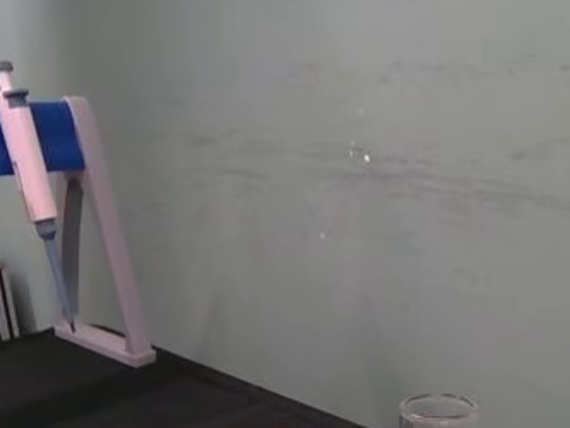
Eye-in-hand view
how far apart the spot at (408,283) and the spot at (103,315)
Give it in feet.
2.6 feet.
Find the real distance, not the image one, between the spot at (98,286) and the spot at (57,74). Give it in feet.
1.4 feet.
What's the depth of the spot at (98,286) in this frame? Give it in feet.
4.7 feet.
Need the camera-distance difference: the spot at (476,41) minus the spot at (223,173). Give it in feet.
-1.2 feet.
